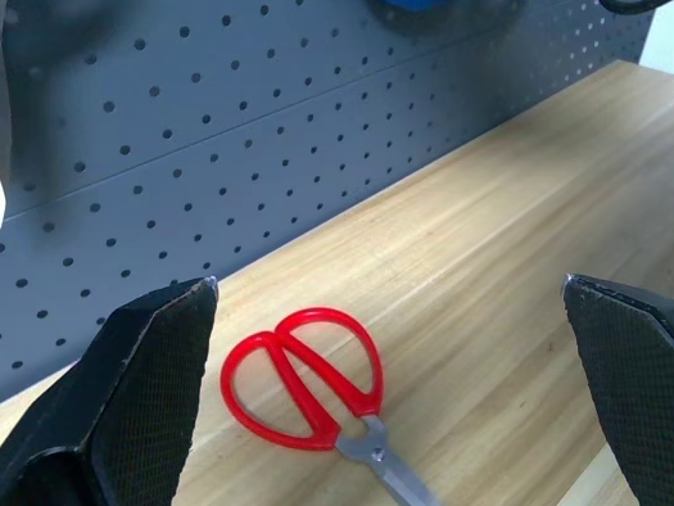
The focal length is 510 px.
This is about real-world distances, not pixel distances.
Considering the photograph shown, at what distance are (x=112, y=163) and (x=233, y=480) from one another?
0.572 feet

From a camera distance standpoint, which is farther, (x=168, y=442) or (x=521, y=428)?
(x=521, y=428)

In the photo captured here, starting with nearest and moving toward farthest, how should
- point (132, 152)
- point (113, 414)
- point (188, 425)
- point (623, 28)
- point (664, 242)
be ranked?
point (113, 414) < point (188, 425) < point (132, 152) < point (664, 242) < point (623, 28)

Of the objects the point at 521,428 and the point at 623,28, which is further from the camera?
the point at 623,28

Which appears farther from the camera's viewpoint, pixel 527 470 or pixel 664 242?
pixel 664 242

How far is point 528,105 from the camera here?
51.5cm

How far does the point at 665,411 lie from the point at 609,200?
36.0 cm

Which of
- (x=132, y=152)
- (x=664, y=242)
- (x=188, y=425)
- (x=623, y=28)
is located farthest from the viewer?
(x=623, y=28)

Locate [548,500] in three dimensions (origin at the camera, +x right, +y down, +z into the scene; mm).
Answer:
(95, 111, 224)

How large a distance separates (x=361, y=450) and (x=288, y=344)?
76 mm

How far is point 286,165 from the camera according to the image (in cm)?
35.7

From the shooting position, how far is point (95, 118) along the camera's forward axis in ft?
0.828

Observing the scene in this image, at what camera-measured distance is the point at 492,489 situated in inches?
9.07

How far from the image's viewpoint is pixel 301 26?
0.301 metres

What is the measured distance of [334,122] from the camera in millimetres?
363

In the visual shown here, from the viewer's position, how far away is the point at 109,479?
2.41 inches

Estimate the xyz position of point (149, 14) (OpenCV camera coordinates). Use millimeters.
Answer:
(-91, -116, 244)

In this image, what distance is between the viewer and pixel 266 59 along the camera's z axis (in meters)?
0.298

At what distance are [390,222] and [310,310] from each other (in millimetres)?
103

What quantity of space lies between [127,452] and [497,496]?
0.209m

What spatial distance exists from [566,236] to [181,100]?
0.886ft

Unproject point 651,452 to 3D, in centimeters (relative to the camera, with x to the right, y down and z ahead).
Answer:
(4.7, 3.0, 7.4)

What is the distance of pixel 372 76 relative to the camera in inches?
14.29
